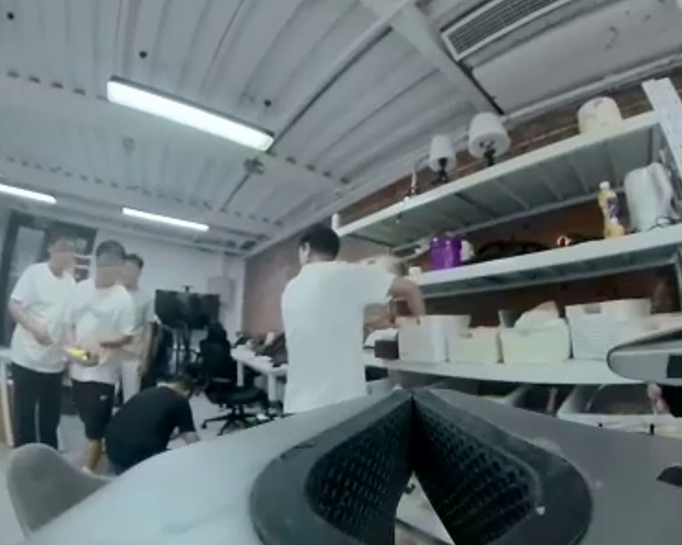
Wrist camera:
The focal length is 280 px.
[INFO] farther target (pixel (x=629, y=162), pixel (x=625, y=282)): pixel (x=625, y=282)
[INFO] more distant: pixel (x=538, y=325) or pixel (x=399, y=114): pixel (x=399, y=114)
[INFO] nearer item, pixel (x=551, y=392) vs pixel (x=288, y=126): pixel (x=551, y=392)
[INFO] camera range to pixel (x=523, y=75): 1.155 m
